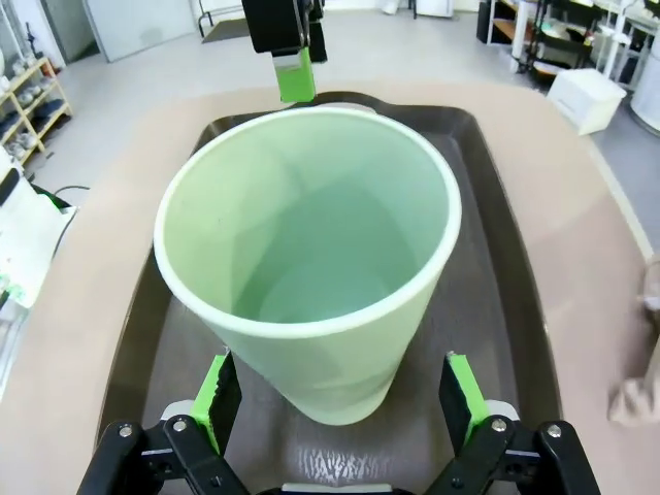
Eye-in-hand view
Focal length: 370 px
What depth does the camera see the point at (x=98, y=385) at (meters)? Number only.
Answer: 0.240
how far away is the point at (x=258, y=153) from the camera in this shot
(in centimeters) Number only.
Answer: 13.3
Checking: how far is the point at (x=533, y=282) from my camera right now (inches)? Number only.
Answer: 8.9
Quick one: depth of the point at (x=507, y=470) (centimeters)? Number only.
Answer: 8.4
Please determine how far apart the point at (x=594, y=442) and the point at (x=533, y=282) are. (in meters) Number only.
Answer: 0.122
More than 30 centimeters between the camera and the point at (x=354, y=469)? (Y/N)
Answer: N.
